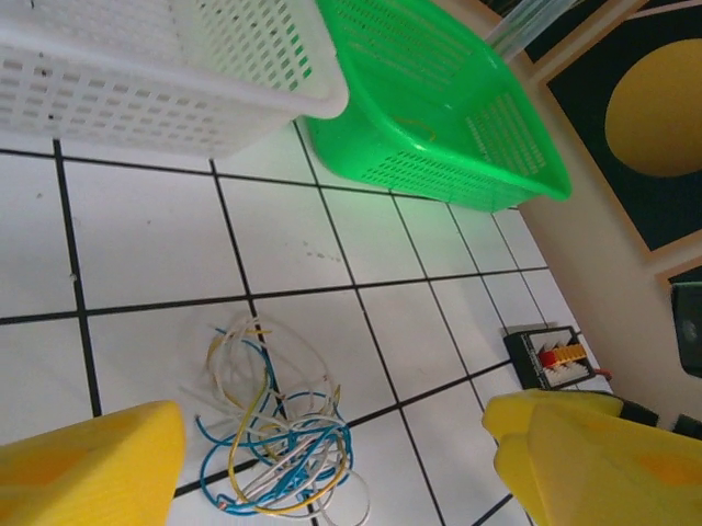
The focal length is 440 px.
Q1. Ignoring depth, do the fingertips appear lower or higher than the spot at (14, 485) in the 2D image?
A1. Higher

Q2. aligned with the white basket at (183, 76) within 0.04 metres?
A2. No

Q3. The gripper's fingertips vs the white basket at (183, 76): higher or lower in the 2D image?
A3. Lower

